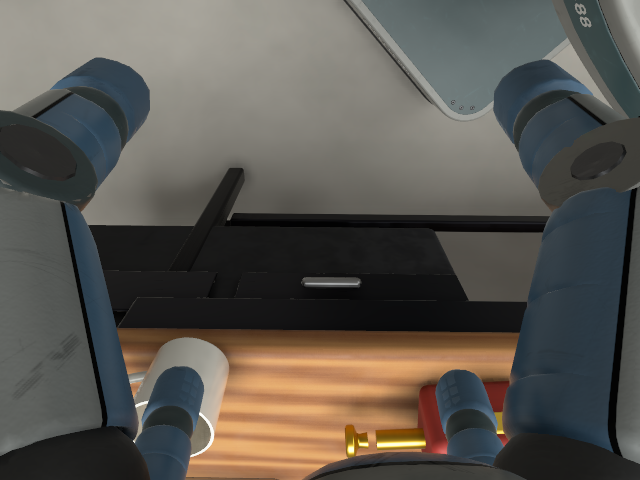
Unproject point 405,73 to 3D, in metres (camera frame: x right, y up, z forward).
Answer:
(0.190, 0.371, 0.925)

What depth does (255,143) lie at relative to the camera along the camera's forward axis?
1.113 meters

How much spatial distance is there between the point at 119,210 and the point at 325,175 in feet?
2.009

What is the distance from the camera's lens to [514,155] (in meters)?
1.121

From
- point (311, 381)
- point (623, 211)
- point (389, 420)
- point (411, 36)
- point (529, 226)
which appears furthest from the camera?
point (529, 226)

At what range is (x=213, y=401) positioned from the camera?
0.424 m

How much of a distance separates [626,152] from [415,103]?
1.062 meters

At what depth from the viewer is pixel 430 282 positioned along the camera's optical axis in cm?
65.5

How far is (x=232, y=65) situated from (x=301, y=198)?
38.9 cm

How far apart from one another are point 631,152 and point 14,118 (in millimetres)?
104

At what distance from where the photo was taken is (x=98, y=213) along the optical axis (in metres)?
1.221

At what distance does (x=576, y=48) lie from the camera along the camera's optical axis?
12.09 inches

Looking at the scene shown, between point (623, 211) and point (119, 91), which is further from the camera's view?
point (119, 91)

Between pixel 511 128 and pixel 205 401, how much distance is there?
393 millimetres

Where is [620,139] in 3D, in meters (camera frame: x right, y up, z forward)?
(0.052, 0.017, 0.071)

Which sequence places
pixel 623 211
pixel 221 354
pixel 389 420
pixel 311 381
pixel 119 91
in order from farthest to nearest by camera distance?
pixel 389 420, pixel 311 381, pixel 221 354, pixel 119 91, pixel 623 211

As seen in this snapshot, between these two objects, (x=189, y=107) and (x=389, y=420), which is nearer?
(x=389, y=420)

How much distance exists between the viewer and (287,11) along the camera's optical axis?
3.151ft

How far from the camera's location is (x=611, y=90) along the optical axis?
30.4 cm

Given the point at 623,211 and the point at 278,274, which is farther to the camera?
the point at 278,274

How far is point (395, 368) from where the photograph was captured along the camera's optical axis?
49.1 cm

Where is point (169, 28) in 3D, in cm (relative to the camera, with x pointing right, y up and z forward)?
(-35.5, 49.9, 98.0)

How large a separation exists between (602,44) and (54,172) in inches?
12.73
